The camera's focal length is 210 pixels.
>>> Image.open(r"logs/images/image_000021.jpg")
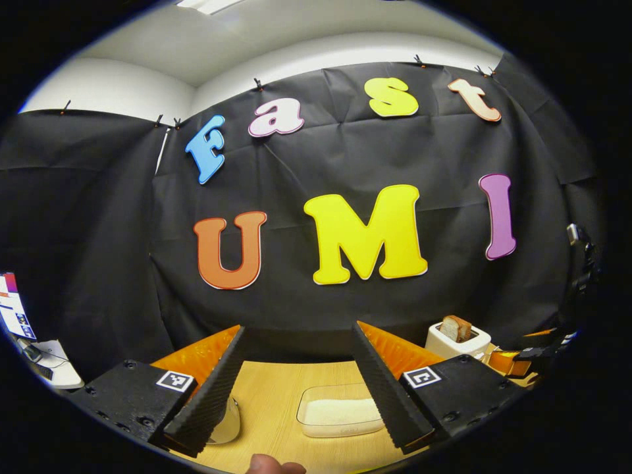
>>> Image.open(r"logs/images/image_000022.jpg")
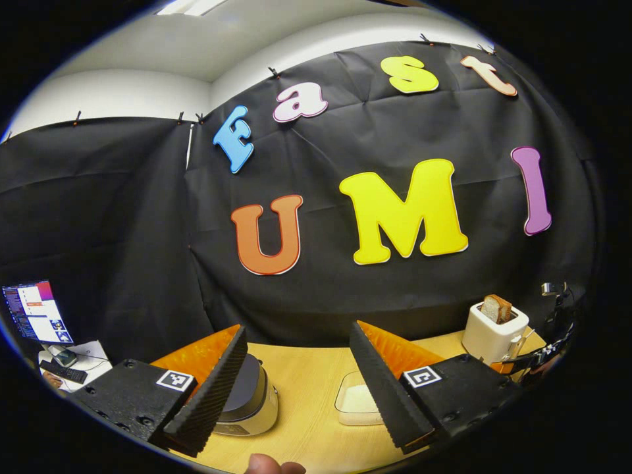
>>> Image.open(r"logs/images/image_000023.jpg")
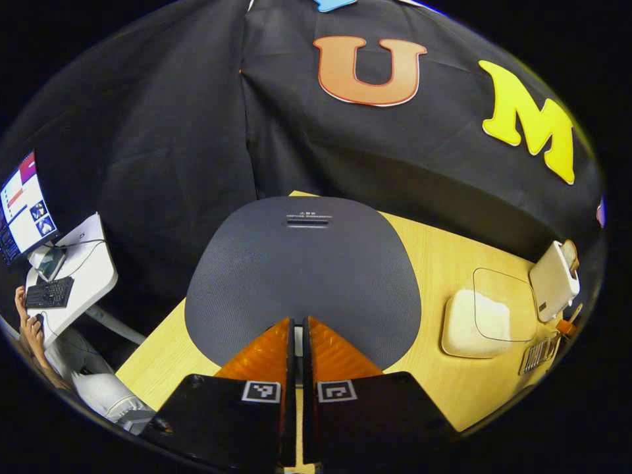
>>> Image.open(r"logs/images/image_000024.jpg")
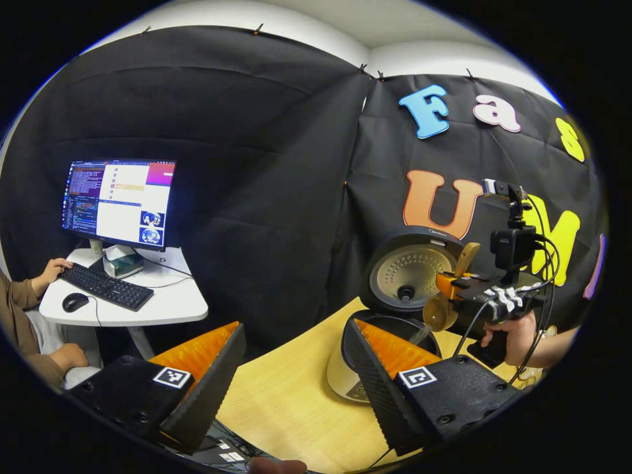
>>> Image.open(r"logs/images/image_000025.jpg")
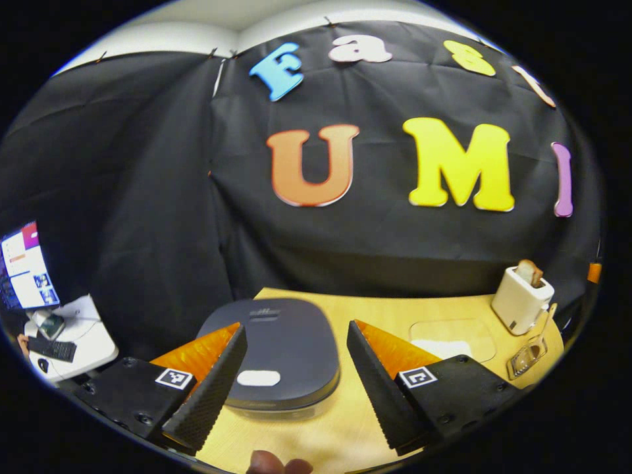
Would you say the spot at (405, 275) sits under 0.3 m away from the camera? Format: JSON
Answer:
{"estimate": false}
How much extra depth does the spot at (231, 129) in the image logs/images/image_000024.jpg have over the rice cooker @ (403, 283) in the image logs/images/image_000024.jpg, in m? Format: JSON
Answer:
{"estimate_m": 0.242}
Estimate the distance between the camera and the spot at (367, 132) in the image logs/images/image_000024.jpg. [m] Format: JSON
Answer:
{"estimate_m": 0.900}
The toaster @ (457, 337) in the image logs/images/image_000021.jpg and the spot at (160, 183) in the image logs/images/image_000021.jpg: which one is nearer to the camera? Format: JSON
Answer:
{"estimate": "toaster @ (457, 337) in the image logs/images/image_000021.jpg"}
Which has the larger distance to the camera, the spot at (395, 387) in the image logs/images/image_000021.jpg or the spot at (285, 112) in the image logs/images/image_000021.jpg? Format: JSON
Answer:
{"estimate": "spot at (285, 112) in the image logs/images/image_000021.jpg"}
